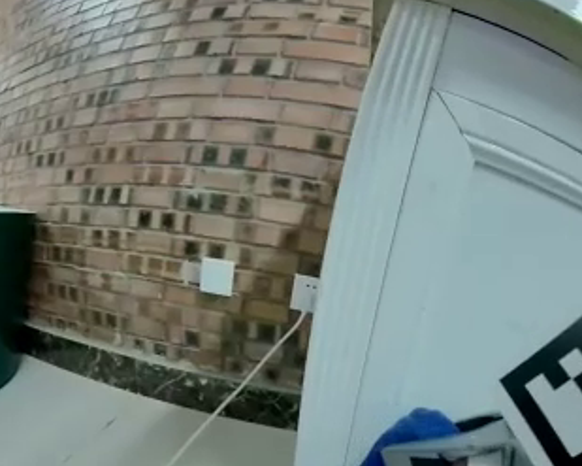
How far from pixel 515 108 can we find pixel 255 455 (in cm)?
80.5

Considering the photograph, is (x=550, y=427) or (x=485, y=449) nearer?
(x=550, y=427)

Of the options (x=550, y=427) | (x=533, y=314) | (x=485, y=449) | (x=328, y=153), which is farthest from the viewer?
(x=328, y=153)

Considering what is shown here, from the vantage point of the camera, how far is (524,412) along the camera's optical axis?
65 mm

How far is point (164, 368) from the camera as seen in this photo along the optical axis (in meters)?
0.786

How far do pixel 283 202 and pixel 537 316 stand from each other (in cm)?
61.3

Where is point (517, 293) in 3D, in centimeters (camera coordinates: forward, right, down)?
(18.9, 18.9, 4.0)

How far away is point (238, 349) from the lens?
74.1cm

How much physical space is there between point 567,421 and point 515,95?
26.1 centimetres

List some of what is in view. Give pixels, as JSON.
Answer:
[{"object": "brick wall", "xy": [144, 95]}]

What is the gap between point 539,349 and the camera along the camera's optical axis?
6.9 centimetres

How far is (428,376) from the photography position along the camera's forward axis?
20.2cm

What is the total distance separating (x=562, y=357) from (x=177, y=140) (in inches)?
35.75

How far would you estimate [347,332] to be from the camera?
22.0 cm

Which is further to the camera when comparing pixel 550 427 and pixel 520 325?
pixel 520 325

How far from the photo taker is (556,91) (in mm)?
192

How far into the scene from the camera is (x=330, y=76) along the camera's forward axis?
0.730 metres

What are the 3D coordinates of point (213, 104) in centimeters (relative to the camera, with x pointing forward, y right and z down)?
(80.5, -20.9, -33.7)
